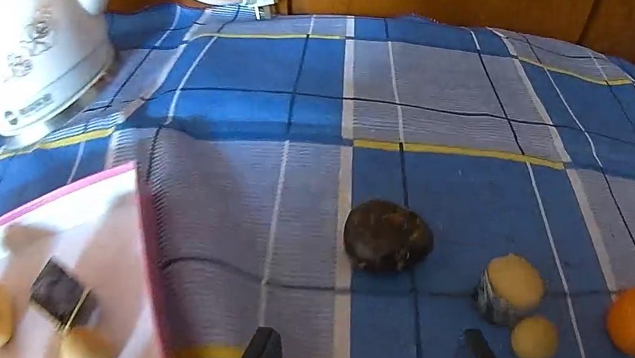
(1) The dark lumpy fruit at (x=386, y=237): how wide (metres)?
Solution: 0.045 metres
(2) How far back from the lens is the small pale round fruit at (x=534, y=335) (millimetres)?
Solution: 170 millimetres
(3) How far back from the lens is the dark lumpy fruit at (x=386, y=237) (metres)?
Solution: 0.188 metres
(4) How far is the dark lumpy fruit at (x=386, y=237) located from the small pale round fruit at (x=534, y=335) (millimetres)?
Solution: 89 millimetres
